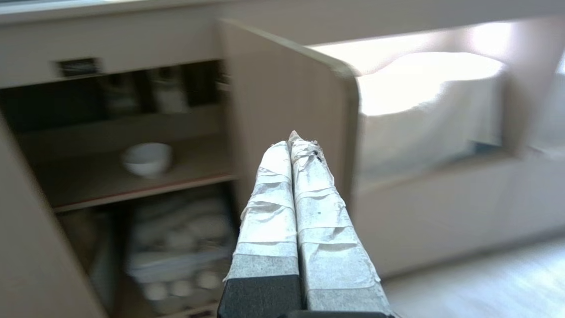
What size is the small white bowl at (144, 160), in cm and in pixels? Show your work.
Physical size ≈ 12.0 cm
Edges: (122, 160), (170, 160)
Size in pixels = 170 − 122 = 48 px
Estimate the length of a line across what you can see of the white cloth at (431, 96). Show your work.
Physical size ≈ 33.8 cm
Edges: (431, 52), (433, 167)
Size in pixels = √((433 − 431)² + (167 − 52)²) = 115 px
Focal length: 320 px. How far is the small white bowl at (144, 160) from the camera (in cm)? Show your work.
Distance from the camera = focal length × physical size ÷ size in pixels = 320 × 12.0 ÷ 48 = 80.0 cm
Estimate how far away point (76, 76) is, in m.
0.541
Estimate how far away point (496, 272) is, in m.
1.112
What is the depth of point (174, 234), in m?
0.952
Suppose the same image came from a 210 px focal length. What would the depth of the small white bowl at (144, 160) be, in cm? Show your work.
Distance from the camera = focal length × physical size ÷ size in pixels = 210 × 12.0 ÷ 48 = 52.5 cm
